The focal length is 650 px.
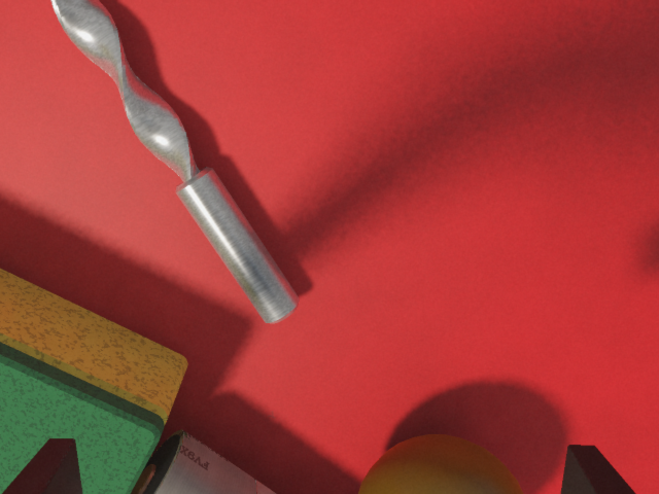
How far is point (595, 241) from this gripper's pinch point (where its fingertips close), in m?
0.094

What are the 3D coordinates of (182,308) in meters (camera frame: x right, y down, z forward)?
(-0.037, 0.016, 0.163)

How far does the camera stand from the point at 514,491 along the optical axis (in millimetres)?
149

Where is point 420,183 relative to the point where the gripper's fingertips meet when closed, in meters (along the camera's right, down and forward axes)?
(0.023, -0.053, 0.048)

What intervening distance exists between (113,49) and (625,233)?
0.127 meters

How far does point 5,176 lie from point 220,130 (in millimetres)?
53

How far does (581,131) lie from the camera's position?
153 millimetres

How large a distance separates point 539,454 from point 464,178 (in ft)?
0.264

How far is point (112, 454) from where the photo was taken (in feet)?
0.442

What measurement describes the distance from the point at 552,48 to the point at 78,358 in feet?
0.415

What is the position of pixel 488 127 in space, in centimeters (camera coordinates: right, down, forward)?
(3.7, -2.8, 15.2)

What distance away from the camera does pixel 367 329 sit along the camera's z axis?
0.166m

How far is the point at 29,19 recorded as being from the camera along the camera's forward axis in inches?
5.59

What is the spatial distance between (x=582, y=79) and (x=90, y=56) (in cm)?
11.1

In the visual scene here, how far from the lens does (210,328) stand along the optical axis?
0.165 meters

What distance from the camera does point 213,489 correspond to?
0.500 feet

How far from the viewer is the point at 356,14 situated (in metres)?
0.144

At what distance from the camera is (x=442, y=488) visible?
0.144m

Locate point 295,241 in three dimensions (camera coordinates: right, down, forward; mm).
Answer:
(-9, -1, 159)

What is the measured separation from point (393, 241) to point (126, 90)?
0.071 meters
